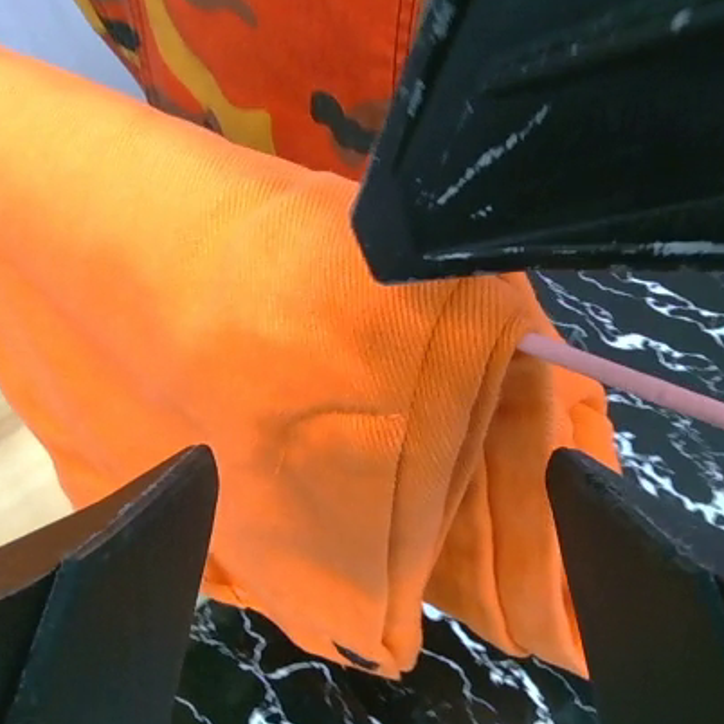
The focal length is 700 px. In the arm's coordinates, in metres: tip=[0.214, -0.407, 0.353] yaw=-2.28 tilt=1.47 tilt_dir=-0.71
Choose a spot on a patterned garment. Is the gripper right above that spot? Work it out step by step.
Patterned garment: pixel (272, 44)
Spot straight below the gripper: (388, 470)
Error right in the picture: about -0.062 m
Error up in the picture: about 0.255 m
Picture right, in the arm's axes = (cos(yaw), sin(yaw)) = (cos(-2.28), sin(-2.28)) = (-0.651, -0.759)
Picture up, in the arm's axes = (-sin(yaw), cos(yaw)) = (0.759, -0.651)
Move = error right * picture right + error up * picture up = -0.062 * (-0.651, -0.759) + 0.255 * (0.759, -0.651) = (0.234, -0.119) m
Goal = tip + move = (0.214, -0.407) + (0.234, -0.119) = (0.448, -0.526) m
Length of the move = sqrt(0.234^2 + (-0.119)^2) = 0.263 m
Lined up (within 0.02 m)? 0.263 >= 0.02, so no
